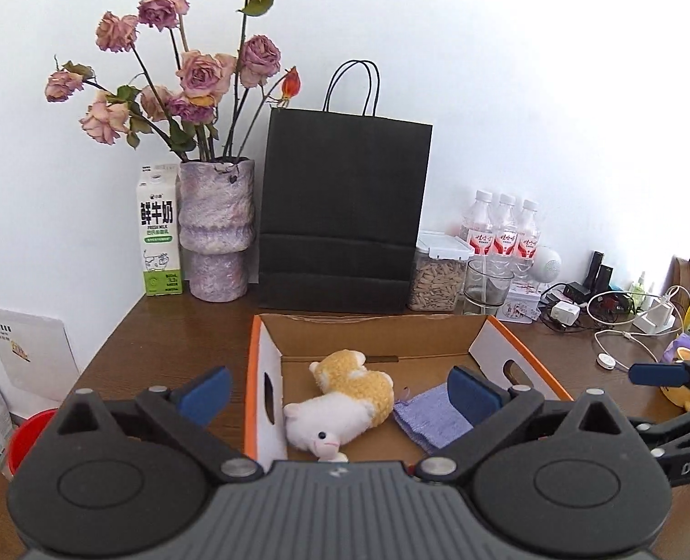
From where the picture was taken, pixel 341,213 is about 52.9 centimetres away.
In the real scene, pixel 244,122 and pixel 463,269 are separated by 47.3 centimetres, point to point.
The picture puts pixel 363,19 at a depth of 49.2 centimetres.
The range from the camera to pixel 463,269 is 58.4 centimetres.
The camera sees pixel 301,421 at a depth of 29.4 centimetres.
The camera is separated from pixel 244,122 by 54.2 centimetres.
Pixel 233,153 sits 55.7 centimetres from the camera.
